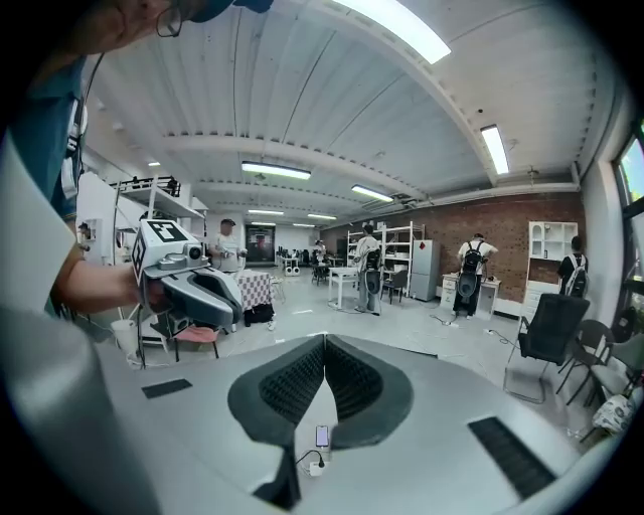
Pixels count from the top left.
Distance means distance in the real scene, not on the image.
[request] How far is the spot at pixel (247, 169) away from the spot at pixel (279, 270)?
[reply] About 5.30 metres
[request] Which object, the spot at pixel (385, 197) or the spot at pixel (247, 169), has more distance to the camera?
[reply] The spot at pixel (385, 197)
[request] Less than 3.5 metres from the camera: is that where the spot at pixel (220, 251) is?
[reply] Yes
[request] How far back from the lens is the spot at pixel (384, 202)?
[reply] About 5.49 metres
